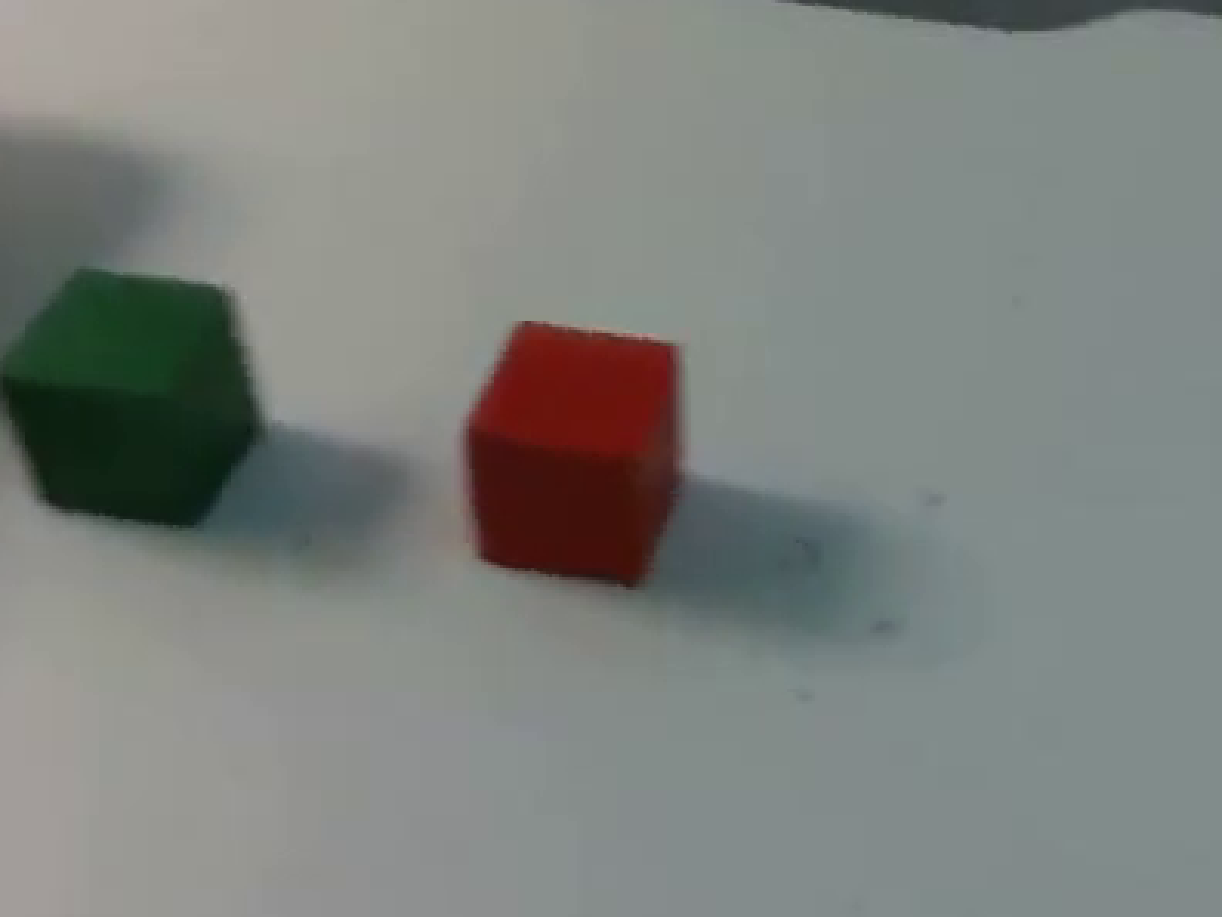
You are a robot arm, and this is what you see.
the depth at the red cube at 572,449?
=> Seen from the camera, the red cube at 572,449 lies at a depth of 50.6 cm.
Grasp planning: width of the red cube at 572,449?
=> The width across the red cube at 572,449 works out to 6.2 cm.
